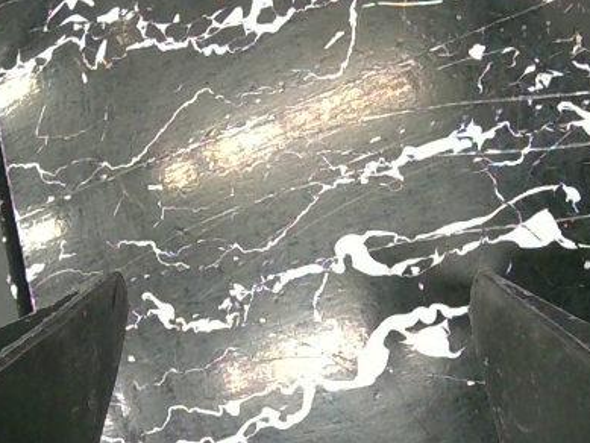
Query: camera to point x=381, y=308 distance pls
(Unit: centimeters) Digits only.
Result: 25.8
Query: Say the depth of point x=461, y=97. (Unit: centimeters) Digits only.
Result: 25.3
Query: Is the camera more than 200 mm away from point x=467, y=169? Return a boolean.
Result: true
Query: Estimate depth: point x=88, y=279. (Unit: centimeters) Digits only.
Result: 31.1
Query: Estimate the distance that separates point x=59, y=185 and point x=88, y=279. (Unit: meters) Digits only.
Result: 0.055
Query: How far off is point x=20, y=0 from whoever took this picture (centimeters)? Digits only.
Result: 34.2
